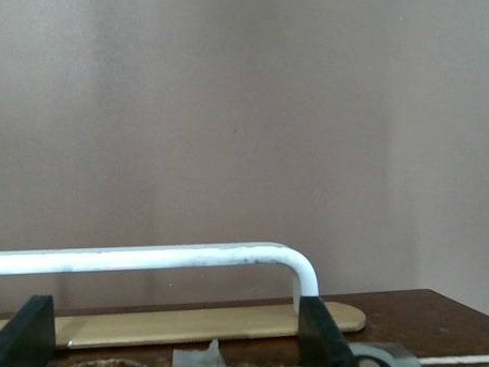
**What vertical jog, in the gripper frame, puts the fingertips in line with the drawer handle near (103, 264)? Use cm.**
up by 2.1 centimetres

**gripper to the drawer handle near (103, 264): go left or go right?**
left

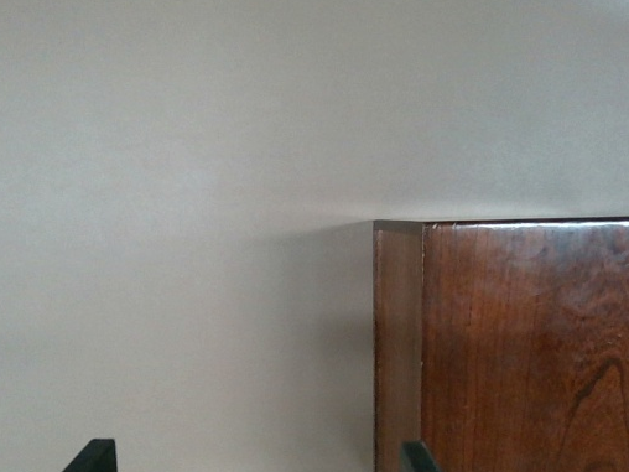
**gripper to the box near (556, 378): go left or go right?**
right

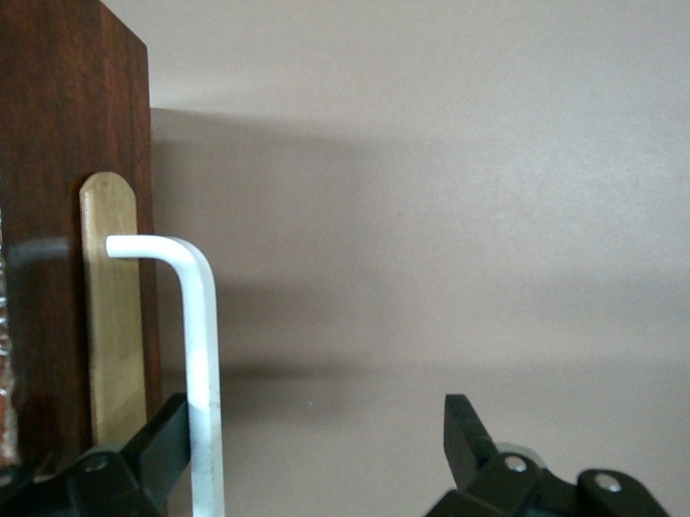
**gripper to the white handle near (199, 366): go left or go right?**
left

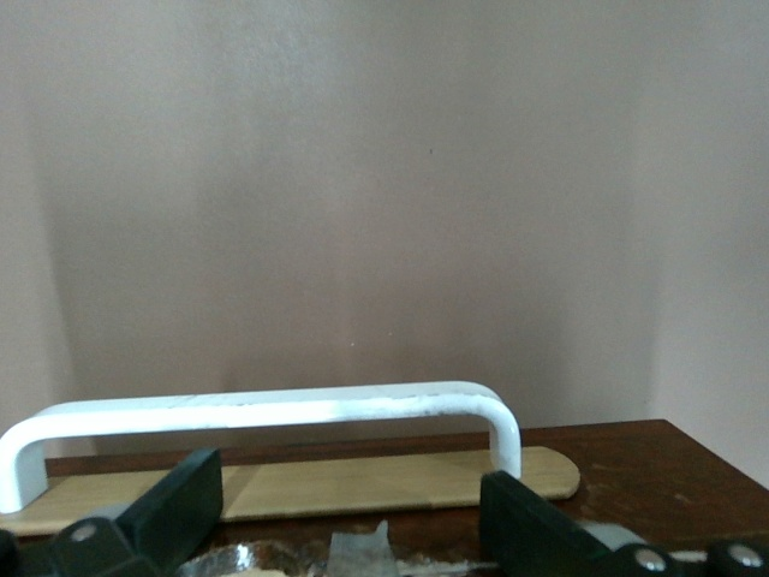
**gripper to the handle near (258, 412): go left or go right?**
left

